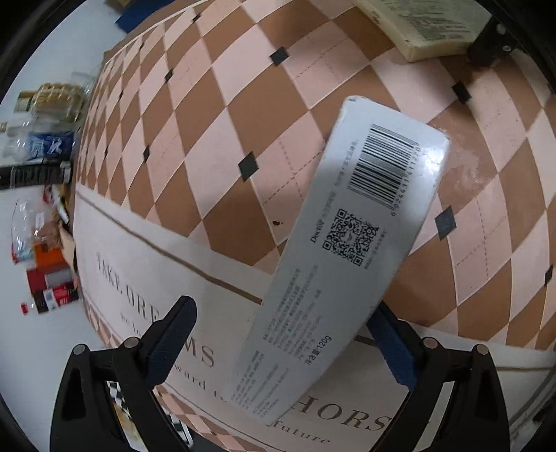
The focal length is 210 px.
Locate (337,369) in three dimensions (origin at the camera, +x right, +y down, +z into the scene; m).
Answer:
(0.039, 0.088, 0.118)

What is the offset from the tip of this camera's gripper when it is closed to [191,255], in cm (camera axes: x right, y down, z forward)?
(-6.6, -2.0, 2.0)

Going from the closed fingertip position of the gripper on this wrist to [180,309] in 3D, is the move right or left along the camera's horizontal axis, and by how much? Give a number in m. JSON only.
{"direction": "left", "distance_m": 0.048}

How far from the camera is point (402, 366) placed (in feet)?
0.206

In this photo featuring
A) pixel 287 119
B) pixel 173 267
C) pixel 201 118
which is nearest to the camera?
pixel 287 119

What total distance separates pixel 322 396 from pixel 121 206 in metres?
0.272

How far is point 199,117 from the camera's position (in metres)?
0.132

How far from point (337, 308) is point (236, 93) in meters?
0.141

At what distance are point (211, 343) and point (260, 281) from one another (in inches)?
3.26

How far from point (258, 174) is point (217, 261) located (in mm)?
65

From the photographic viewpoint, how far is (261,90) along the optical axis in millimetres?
111

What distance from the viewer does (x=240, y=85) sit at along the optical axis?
11.6 centimetres

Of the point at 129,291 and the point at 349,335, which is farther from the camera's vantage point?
the point at 129,291

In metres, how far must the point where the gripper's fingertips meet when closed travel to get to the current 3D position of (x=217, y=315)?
0.057

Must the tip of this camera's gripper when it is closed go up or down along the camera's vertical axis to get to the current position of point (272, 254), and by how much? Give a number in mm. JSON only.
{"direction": "up", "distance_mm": 24}

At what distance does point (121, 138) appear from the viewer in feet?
0.601

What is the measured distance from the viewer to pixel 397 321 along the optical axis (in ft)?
0.265

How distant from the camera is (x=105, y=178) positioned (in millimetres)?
208

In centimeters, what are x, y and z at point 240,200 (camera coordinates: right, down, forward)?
(-2.4, -2.2, 12.8)

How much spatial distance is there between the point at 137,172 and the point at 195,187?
0.091 meters

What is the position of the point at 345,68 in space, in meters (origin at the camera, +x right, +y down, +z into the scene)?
(0.038, -0.096, 0.090)

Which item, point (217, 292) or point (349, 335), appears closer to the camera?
point (349, 335)

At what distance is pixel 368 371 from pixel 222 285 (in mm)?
117

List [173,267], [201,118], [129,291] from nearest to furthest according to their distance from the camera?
[201,118]
[173,267]
[129,291]

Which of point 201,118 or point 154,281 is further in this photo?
point 154,281

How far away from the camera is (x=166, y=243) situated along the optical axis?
162 mm

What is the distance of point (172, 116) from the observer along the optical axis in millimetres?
144
